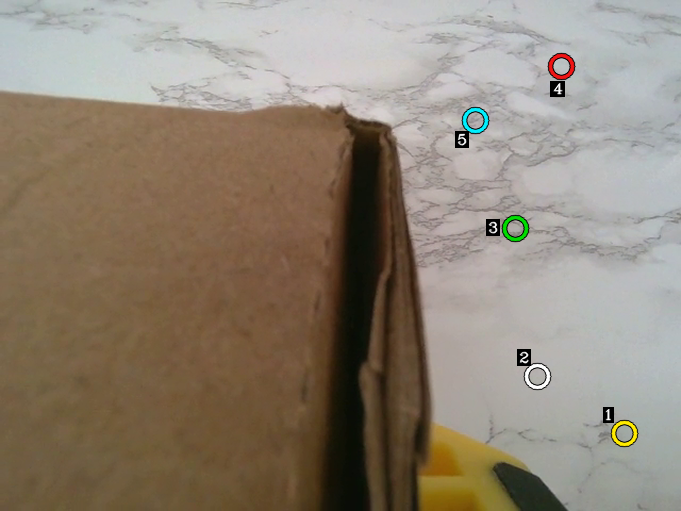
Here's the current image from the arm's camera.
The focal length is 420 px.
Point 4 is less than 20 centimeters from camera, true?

no

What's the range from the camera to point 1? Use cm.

~18.1 centimeters

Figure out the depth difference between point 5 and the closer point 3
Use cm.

~4.3 centimeters

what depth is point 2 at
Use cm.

~19.3 centimeters

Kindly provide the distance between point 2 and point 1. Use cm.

~4.1 centimeters

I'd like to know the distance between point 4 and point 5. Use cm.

~9.5 centimeters

